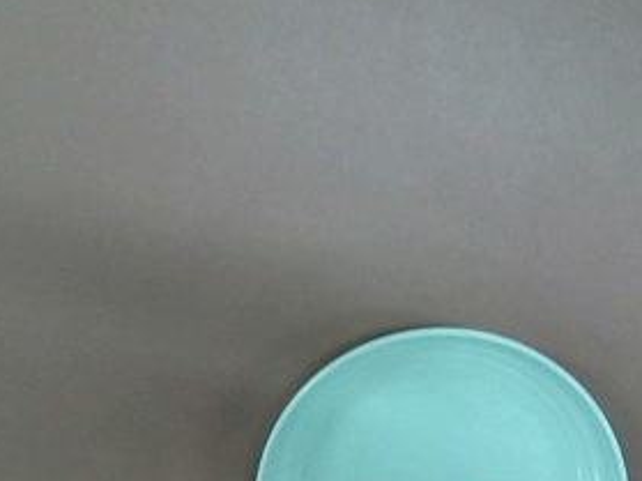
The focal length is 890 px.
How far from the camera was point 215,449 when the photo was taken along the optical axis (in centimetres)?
48.7

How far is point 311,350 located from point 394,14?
0.588ft

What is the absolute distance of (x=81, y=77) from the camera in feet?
1.56

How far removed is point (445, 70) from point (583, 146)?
8.1 centimetres

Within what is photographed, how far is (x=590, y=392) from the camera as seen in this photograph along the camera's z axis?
0.47 meters

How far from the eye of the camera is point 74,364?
48.8cm

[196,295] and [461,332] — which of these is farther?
[196,295]

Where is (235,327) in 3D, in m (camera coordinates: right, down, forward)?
(-0.045, 0.048, 0.481)

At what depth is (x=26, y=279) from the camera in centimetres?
48.6

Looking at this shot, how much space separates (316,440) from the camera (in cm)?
47.4

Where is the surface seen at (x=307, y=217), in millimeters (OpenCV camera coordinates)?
(-7, -11, 474)

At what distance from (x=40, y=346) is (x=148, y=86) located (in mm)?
152

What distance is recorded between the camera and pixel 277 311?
1.573 feet

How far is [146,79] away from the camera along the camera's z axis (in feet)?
1.55

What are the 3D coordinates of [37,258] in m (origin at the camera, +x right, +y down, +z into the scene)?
(-0.151, 0.011, 0.485)

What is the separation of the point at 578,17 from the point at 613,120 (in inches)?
2.16

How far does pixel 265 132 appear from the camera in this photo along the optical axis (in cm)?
47.2

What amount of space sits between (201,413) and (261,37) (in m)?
0.20

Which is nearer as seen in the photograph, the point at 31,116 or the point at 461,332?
the point at 461,332

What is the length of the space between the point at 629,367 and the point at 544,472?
74mm
